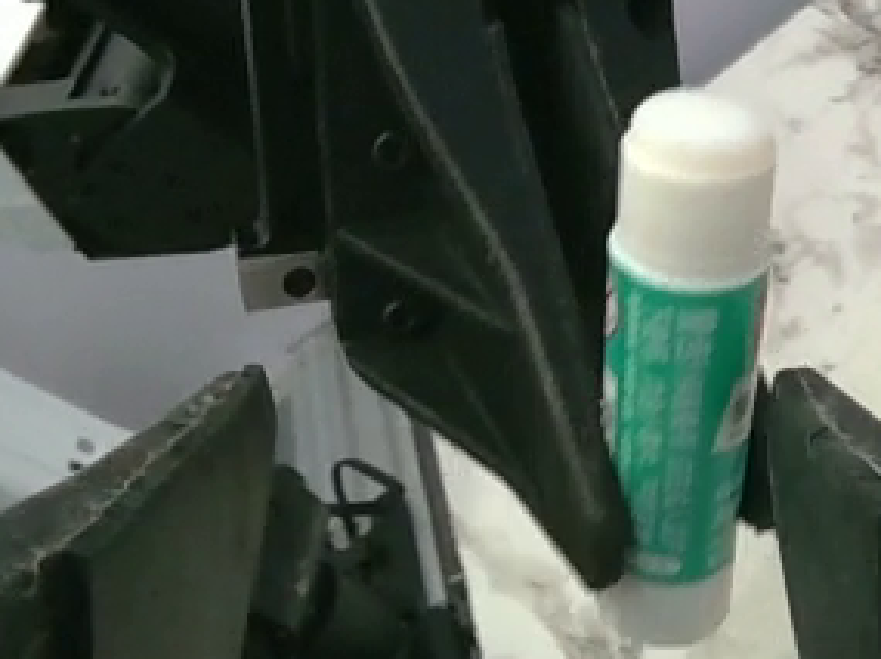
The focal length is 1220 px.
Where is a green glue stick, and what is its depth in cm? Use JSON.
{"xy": [697, 159], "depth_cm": 13.0}
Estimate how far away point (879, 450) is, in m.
0.112
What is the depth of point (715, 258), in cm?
13.4
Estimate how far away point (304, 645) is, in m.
0.572
